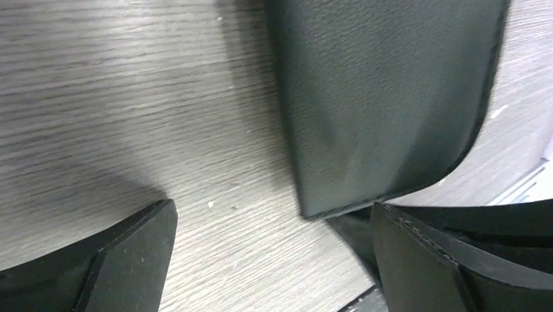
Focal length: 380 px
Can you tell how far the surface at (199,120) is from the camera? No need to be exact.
I'd say 14 cm.

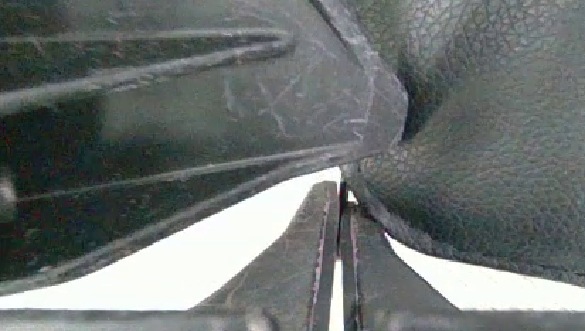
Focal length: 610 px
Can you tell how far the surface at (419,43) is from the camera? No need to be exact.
I'd say 12 cm.

